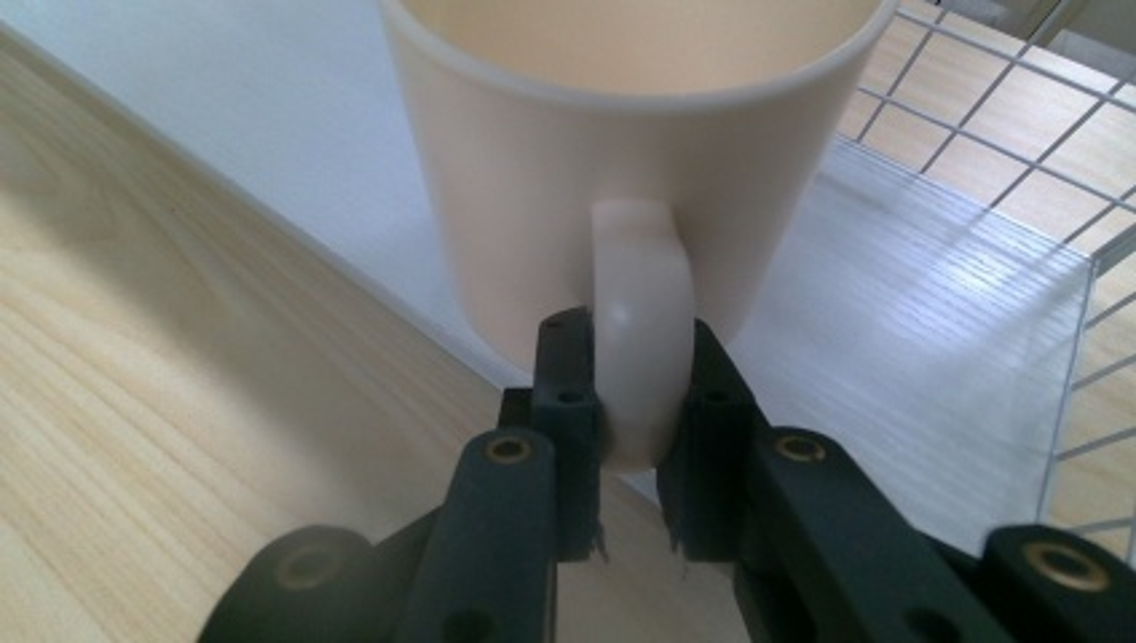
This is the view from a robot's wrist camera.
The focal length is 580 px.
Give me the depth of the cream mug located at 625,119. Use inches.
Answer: approximately 2.8 inches
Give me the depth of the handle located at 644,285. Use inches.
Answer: approximately 2.8 inches
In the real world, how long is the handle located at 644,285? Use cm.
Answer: approximately 3.8 centimetres
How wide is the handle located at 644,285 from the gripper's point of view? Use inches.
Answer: approximately 0.5 inches
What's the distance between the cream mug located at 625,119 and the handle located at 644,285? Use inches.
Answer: approximately 0.8 inches
